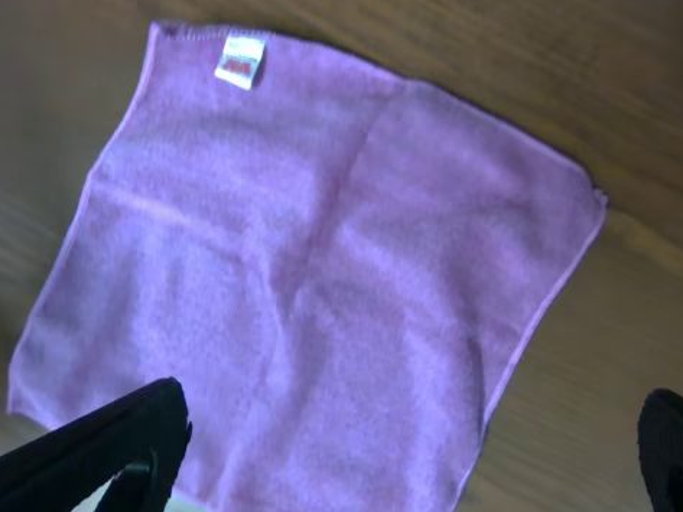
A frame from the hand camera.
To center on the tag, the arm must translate left.
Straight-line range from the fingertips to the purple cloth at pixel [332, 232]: 0.196 m.
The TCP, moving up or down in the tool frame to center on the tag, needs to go 0.064 m up.
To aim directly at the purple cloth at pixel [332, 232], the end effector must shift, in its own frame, down.
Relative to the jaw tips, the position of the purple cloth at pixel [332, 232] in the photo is higher.
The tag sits 0.272 m from the camera.
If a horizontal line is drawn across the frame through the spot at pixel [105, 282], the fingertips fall below it.
